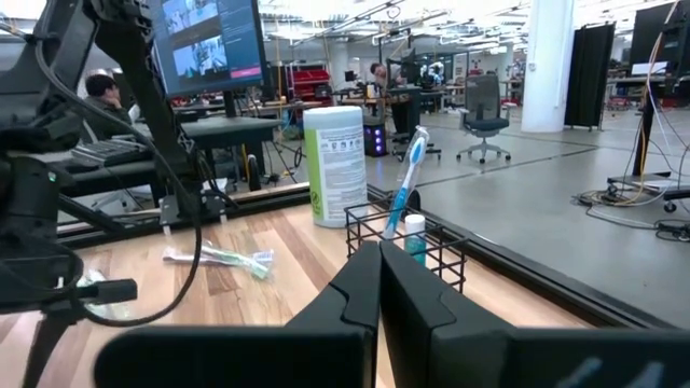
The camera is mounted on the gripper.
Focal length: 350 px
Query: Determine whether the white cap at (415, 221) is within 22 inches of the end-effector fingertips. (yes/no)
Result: yes
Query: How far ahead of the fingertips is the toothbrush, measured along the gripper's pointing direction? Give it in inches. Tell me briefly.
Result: Still 12.0 inches.
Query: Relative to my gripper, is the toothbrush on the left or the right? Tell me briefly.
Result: Should be right.
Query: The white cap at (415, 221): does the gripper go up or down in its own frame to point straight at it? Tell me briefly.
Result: You'd move down.
